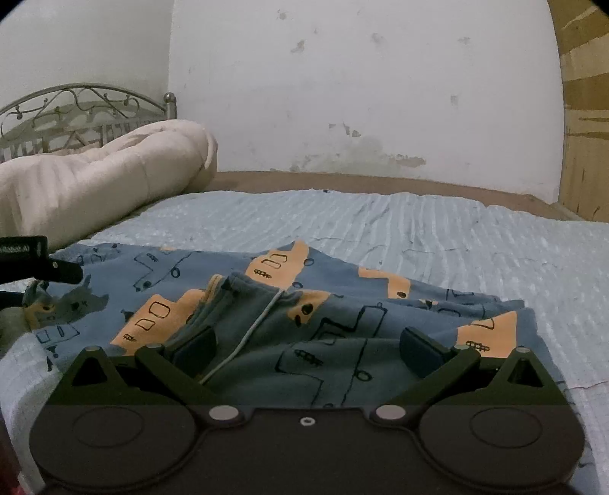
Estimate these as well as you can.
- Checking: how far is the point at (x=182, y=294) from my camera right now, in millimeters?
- It's roughly 198 mm from the lens.
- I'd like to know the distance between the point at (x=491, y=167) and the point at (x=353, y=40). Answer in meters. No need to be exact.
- Roughly 0.92 m.
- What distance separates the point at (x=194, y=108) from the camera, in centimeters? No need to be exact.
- Close to 154 cm.
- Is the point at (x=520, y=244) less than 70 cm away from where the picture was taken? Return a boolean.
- True
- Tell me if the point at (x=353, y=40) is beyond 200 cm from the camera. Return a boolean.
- False
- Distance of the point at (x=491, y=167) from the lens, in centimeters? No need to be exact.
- Around 110 cm.
